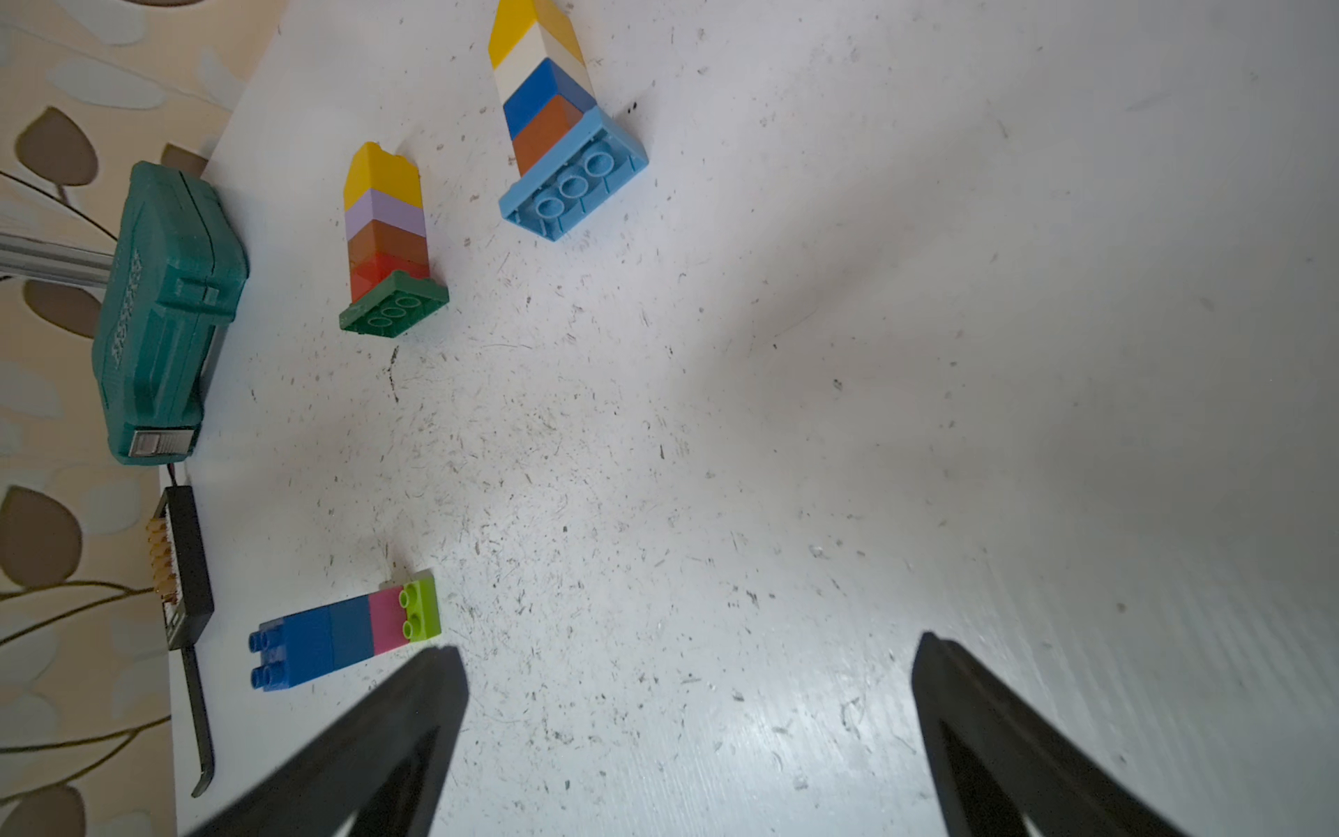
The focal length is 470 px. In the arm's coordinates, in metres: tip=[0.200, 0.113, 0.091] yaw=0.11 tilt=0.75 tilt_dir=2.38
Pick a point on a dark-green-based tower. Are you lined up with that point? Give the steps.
Dark-green-based tower: at (388, 239)
Where the gripper would land if lowered vertically: (807, 579)
Offset right in the picture ≈ -0.237 m
Offset up in the picture ≈ 0.158 m
Picture right, in the arm's axes = (cos(yaw), sin(yaw)) = (cos(0.11), sin(0.11)) = (0.994, 0.110)
Picture up, in the arm's axes = (-sin(yaw), cos(yaw)) = (-0.110, 0.994)
Move = offset right × picture right + offset up × picture up = -0.237 × (0.994, 0.110) + 0.158 × (-0.110, 0.994) = (-0.253, 0.131) m
Target = tip + move = (0.200, 0.113) + (-0.253, 0.131) = (-0.053, 0.244) m
Distance to move = √((-0.253)² + 0.131²) = 0.285 m
Lined up (within 0.02 m)? 0.285 ≥ 0.02, so no
